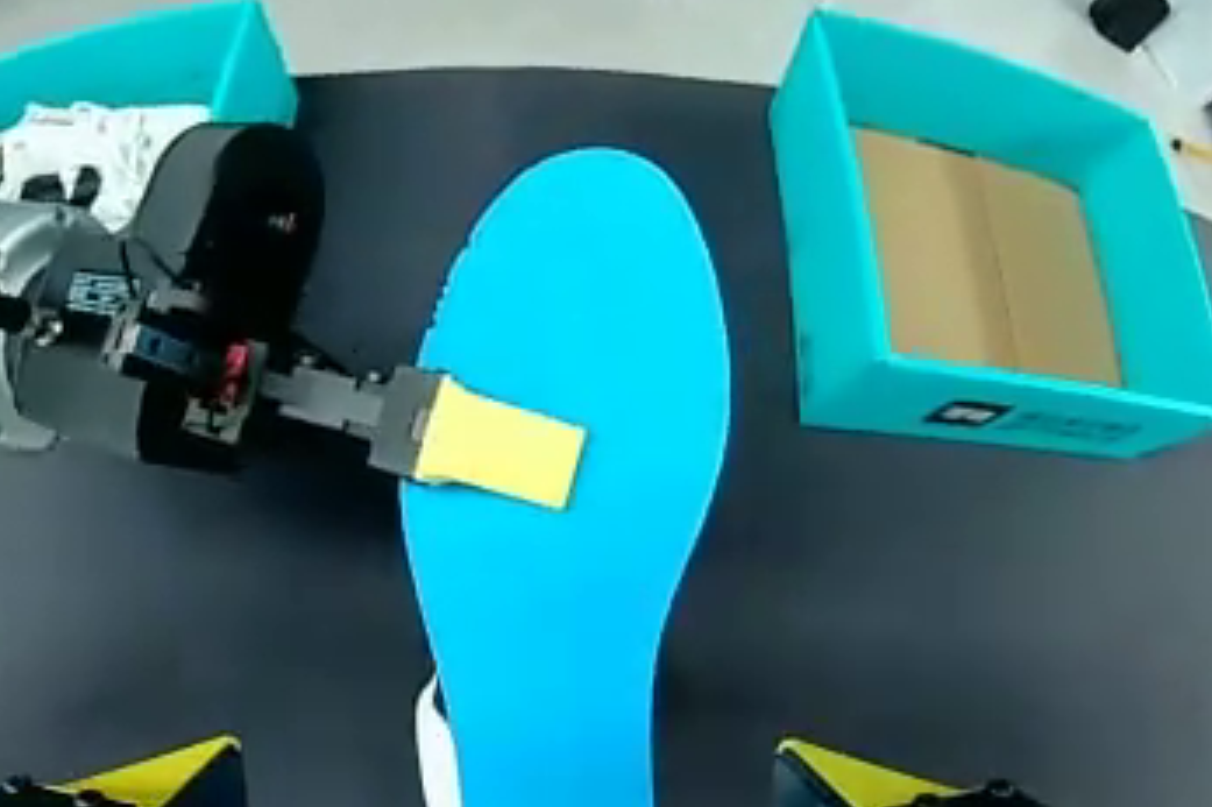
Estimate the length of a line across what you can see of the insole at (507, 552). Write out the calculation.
Real size ≈ 7.6 cm
Edges: (407, 540), (684, 575)
Size in the image = √((684 - 407)² + (575 - 540)²) = 279 px
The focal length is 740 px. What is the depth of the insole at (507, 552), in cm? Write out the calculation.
Depth = focal length · real size / size in the image = 740 · 7.6 / 279 = 20.2 cm
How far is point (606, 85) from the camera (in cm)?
57.7
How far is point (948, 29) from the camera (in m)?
1.52
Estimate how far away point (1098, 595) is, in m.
0.49
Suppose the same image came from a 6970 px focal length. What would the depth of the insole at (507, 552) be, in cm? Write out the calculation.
Depth = focal length · real size / size in the image = 6970 · 7.6 / 279 = 189.9 cm
